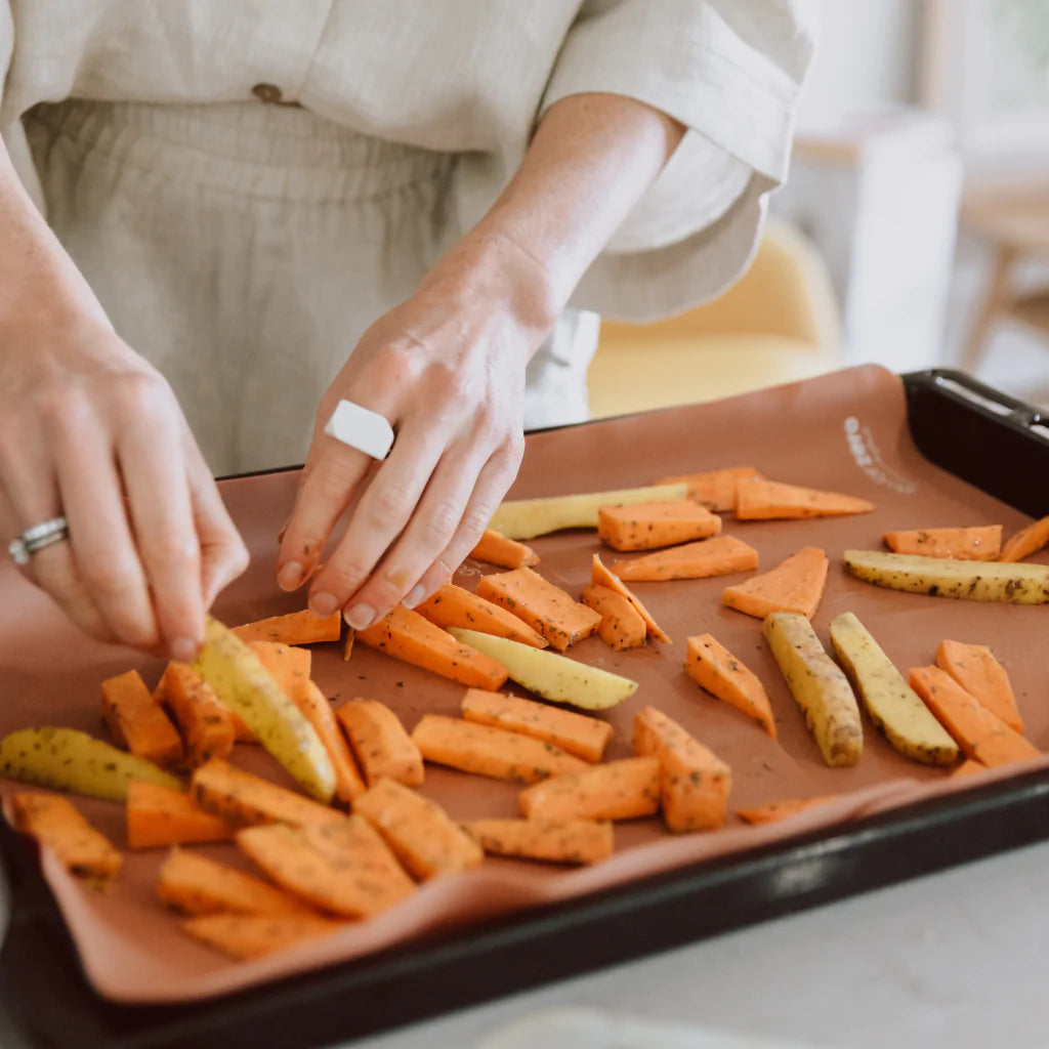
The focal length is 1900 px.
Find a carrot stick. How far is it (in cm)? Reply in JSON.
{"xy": [491, 750], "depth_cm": 69.6}
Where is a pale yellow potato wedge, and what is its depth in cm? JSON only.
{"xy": [573, 509], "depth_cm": 87.2}
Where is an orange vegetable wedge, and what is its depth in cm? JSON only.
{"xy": [432, 649], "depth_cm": 75.4}
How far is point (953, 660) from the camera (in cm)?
76.2
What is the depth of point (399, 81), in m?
0.82
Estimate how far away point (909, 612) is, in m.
0.81
